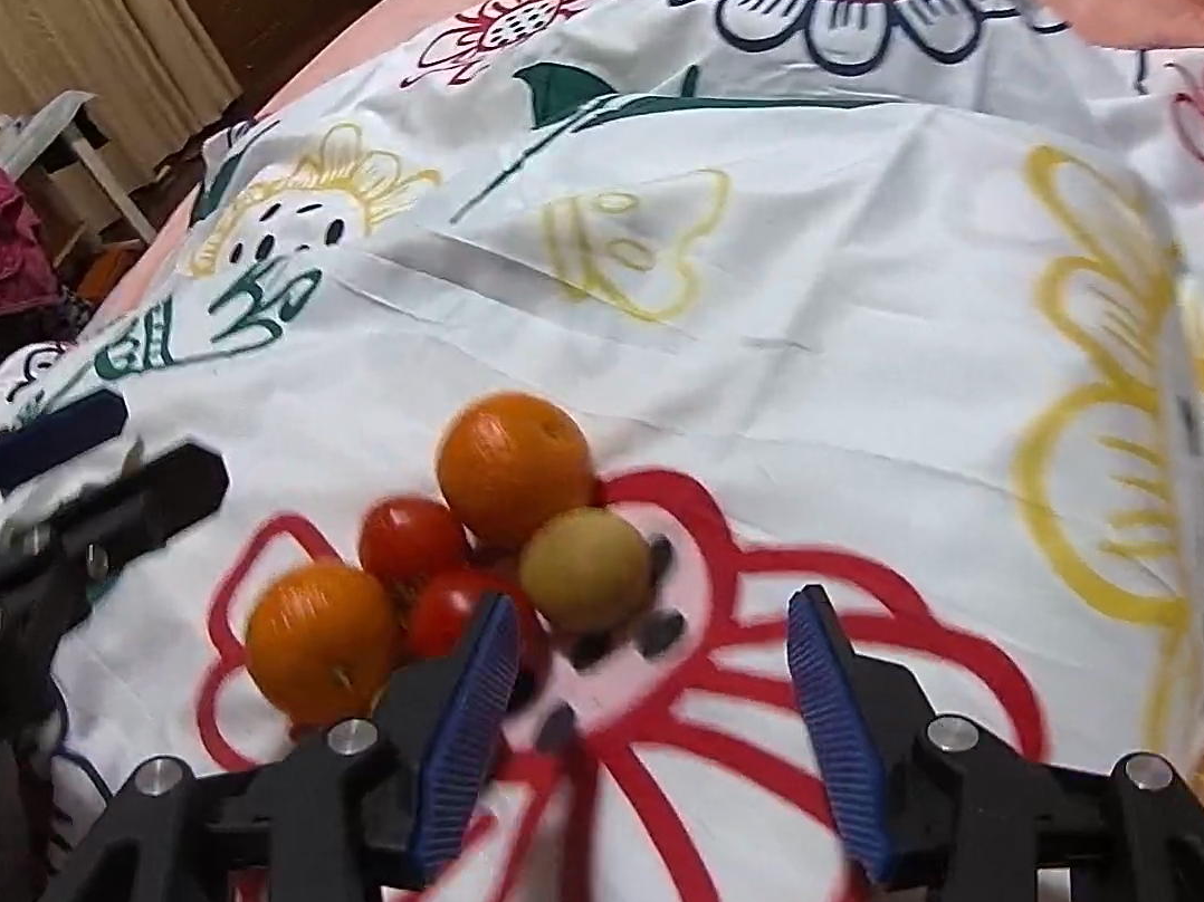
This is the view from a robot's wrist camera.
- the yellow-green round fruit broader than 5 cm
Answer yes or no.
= No.
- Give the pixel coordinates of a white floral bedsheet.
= (827, 317)
